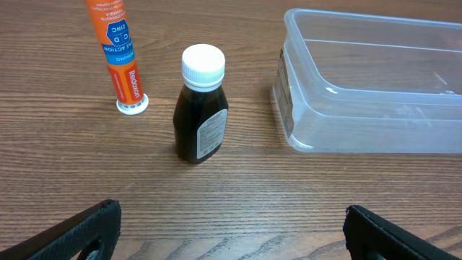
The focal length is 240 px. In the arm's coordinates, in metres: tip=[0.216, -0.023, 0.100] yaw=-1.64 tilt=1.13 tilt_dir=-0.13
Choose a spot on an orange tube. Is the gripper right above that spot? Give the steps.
Orange tube: pixel (108, 16)
Where the gripper would land: below the picture
Offset right in the picture: about -0.094 m
Offset up in the picture: about 0.143 m
Picture right, in the arm's axes = (cos(yaw), sin(yaw)) = (cos(-1.64), sin(-1.64)) = (-0.069, -0.998)
Picture up, in the arm's axes = (-sin(yaw), cos(yaw)) = (0.998, -0.069)
Move = offset right * picture right + offset up * picture up = -0.094 * (-0.069, -0.998) + 0.143 * (0.998, -0.069) = (0.149, 0.084) m
Target = tip + move = (0.216, -0.023) + (0.149, 0.084) = (0.365, 0.061) m
Length of the move = sqrt(0.149^2 + 0.084^2) = 0.171 m
Lined up (within 0.02 m)? 0.171 >= 0.02, so no
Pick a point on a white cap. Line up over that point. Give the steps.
White cap: pixel (203, 58)
Where the gripper would land: below the picture
Offset right in the picture: about -0.019 m
Offset up in the picture: about 0.102 m
Picture right, in the arm's axes = (cos(yaw), sin(yaw)) = (cos(-1.64), sin(-1.64)) = (-0.069, -0.998)
Picture up, in the arm's axes = (-sin(yaw), cos(yaw)) = (0.998, -0.069)
Move = offset right * picture right + offset up * picture up = -0.019 * (-0.069, -0.998) + 0.102 * (0.998, -0.069) = (0.103, 0.012) m
Target = tip + move = (0.216, -0.023) + (0.103, 0.012) = (0.319, -0.011) m
Length of the move = sqrt(0.103^2 + 0.012^2) = 0.104 m
Lined up already (within 0.02 m)? 0.104 >= 0.02, so no
